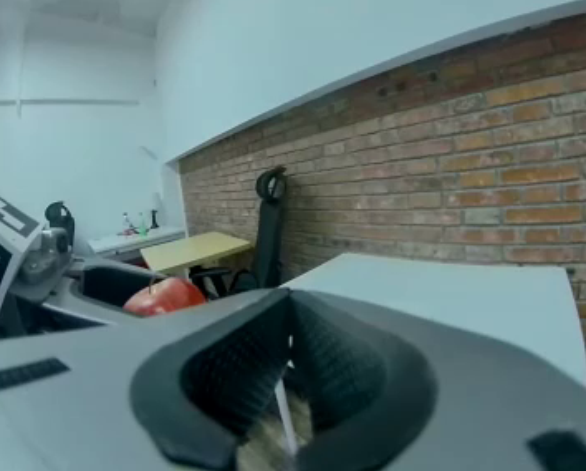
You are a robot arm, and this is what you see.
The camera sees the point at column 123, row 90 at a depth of 1.95 m.
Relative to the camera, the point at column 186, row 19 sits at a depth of 1.50 m.
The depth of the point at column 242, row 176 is 1.52 m.
